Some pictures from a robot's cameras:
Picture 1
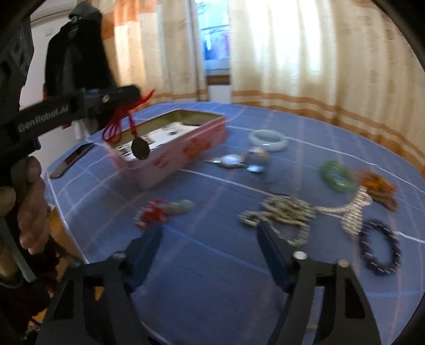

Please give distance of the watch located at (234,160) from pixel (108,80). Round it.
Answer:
1.11 meters
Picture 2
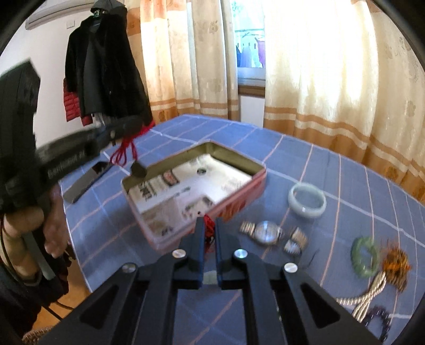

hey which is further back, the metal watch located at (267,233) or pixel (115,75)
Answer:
Pixel (115,75)
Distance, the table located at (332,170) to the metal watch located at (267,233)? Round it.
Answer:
0.25 meters
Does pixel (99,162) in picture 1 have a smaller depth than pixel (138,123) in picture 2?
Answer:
No
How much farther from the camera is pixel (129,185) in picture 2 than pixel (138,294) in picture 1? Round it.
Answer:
0.16 meters
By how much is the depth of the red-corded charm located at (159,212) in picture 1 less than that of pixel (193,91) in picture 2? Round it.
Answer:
0.72 meters
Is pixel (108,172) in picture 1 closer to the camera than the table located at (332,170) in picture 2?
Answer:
Yes
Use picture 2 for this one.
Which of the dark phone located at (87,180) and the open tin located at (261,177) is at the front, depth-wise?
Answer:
The open tin
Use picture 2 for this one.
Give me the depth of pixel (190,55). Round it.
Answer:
0.73 meters
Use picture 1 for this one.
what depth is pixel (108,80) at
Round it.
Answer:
0.79 meters
